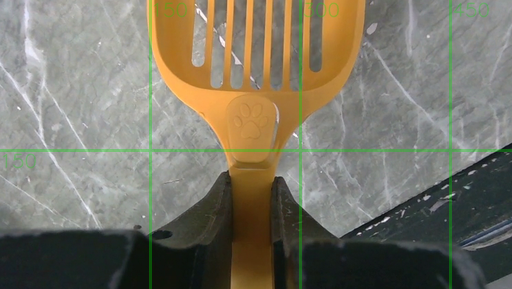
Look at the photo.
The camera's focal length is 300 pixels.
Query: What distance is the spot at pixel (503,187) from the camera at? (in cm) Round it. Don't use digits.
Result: Twenty-three centimetres
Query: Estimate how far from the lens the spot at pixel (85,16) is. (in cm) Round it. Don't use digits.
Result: Twenty centimetres
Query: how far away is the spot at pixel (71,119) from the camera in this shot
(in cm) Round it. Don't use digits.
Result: Twenty-three centimetres
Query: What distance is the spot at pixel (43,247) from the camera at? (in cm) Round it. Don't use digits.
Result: Three centimetres
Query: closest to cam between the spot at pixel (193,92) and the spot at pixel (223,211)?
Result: The spot at pixel (223,211)
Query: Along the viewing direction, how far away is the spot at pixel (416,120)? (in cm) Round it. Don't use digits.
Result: Twenty-one centimetres
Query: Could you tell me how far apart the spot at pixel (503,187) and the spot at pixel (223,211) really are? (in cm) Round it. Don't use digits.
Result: Twenty-five centimetres
